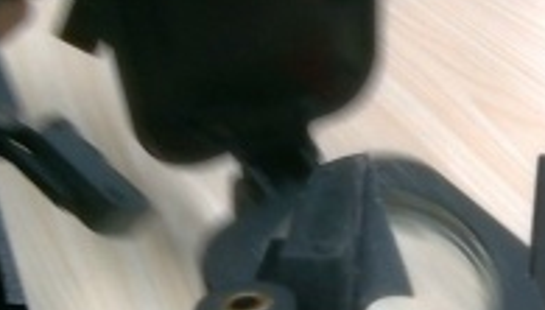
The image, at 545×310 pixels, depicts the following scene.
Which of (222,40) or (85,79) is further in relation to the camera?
(85,79)

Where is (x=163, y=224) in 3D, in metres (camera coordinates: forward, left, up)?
(0.274, 0.045, -0.030)

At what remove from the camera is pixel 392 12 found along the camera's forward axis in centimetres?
42.0

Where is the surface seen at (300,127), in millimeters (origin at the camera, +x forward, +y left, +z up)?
(181, -9, 8)

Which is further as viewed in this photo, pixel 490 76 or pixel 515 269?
pixel 490 76

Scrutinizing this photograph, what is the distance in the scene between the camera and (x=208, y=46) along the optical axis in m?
0.161

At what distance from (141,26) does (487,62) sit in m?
0.277

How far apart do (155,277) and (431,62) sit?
21.5cm

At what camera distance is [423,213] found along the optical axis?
0.162 m

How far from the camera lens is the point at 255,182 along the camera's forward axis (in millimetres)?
183

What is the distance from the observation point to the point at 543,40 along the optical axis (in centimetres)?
39.2

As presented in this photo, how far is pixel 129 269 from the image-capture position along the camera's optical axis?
257mm

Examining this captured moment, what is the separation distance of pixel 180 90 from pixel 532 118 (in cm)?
23.6

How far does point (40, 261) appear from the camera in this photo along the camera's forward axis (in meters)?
0.261

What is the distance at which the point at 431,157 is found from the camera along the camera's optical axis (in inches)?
11.89

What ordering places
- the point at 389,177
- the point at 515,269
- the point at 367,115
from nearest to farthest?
the point at 515,269
the point at 389,177
the point at 367,115

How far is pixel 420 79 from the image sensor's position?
35.6cm

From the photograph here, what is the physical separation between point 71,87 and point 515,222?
0.791ft

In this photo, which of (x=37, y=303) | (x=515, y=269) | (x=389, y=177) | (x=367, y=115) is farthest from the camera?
(x=367, y=115)

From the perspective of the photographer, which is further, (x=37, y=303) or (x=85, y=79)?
(x=85, y=79)

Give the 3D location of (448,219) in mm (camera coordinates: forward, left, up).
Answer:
(157, -47, -17)

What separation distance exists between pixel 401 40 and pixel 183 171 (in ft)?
0.572

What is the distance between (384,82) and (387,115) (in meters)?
0.033
